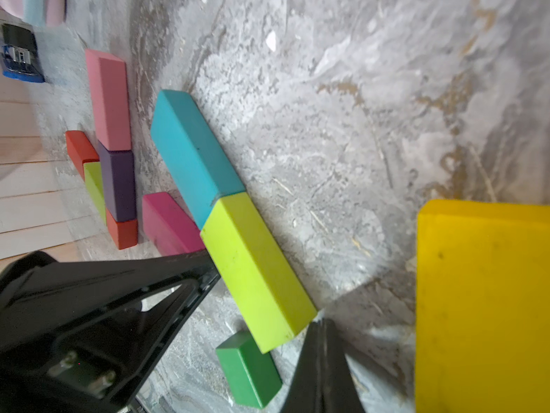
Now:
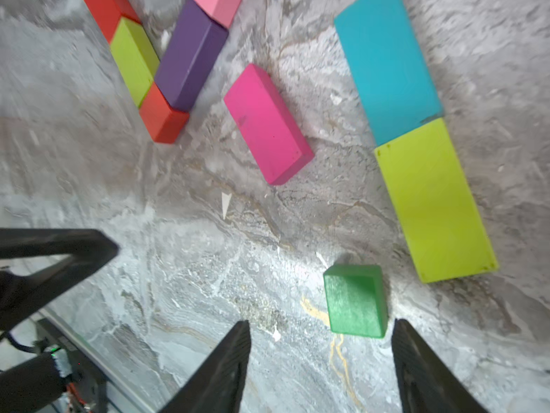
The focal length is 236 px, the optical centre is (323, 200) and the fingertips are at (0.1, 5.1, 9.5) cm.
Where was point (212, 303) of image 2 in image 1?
[192, 374]
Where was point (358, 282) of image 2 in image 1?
[243, 351]
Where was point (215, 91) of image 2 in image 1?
[140, 198]
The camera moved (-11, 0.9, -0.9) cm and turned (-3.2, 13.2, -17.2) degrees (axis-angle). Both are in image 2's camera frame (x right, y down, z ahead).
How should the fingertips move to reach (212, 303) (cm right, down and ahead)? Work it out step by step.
In image 1: (192, 374)
Lens distortion: small
Corrected for the turn = (192, 374) rotated by (3.2, -13.2, 17.2) degrees = (61, 325)
Parallax in x = 61 - 212 = -151 px
Pixels from centre = 61 - 323 = -262 px
Depth = (focal length * move right - pixels from centre * move ahead) / parallax = (236 * (-11) - (-262) * (-0.9)) / (-151) = (-2596 - 235.8) / (-151) = -2831.8 / (-151) = 18.8 cm
Right of the camera: about -8.8 cm
Down from the camera: about 7.7 cm
Offset = (right, down, depth) - fingertips = (-8.8, 7.7, 18.8) - (0.1, 5.1, 9.5) = (-8.9, 2.6, 9.3) cm
Between the fingers? no
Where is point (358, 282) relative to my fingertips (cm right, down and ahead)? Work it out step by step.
In image 1: (243, 351)
Lens distortion: small
Corrected for the turn = (243, 351) rotated by (3.2, -13.2, 17.2) degrees = (135, 311)
Parallax in x = 135 - 358 = -223 px
Pixels from centre = 135 - 323 = -188 px
Depth = (focal length * move right - pixels from centre * move ahead) / parallax = (236 * (-11) - (-188) * (-0.9)) / (-223) = (-2596 - 169.2) / (-223) = -2765.2 / (-223) = 12.4 cm
Right of the camera: about 1.8 cm
Down from the camera: about 4.0 cm
Offset = (right, down, depth) - fingertips = (1.8, 4.0, 12.4) - (0.1, 5.1, 9.5) = (1.7, -1.1, 2.9) cm
Between the fingers? no
